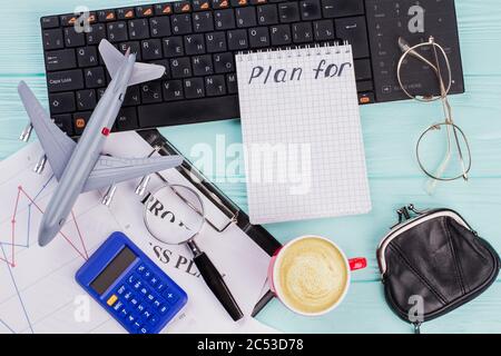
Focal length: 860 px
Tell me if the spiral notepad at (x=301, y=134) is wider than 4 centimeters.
yes
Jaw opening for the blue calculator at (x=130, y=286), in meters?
0.058 meters
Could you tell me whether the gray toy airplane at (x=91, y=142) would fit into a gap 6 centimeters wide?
no
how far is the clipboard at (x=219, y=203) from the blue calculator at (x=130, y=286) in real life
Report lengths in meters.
0.107 meters
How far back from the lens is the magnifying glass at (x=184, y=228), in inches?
30.1 inches
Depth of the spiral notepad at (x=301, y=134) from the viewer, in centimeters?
76.5 centimeters
